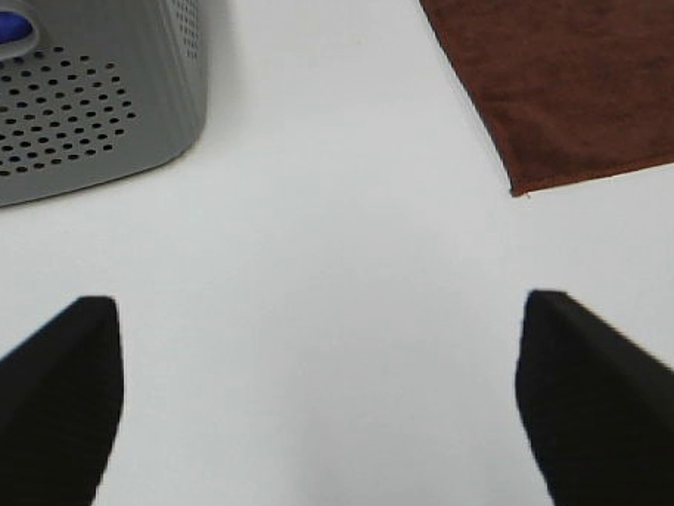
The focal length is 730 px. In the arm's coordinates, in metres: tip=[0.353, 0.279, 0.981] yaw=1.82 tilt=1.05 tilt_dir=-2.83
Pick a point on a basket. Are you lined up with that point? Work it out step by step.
Basket: at (92, 101)
Where the gripper would land, going straight down: below the picture
Offset right in the picture: about -0.142 m
Offset up in the picture: about 0.231 m
Picture right, in the arm's axes = (cos(yaw), sin(yaw)) = (cos(1.82), sin(1.82)) = (-0.247, 0.969)
Picture up, in the arm's axes = (-sin(yaw), cos(yaw)) = (-0.969, -0.247)
Move = offset right * picture right + offset up * picture up = -0.142 * (-0.247, 0.969) + 0.231 * (-0.969, -0.247) = (-0.189, -0.195) m
Goal = tip + move = (0.353, 0.279) + (-0.189, -0.195) = (0.164, 0.084) m
Length of the move = sqrt((-0.189)^2 + (-0.195)^2) = 0.272 m
Lined up (within 0.02 m)? 0.272 >= 0.02, so no
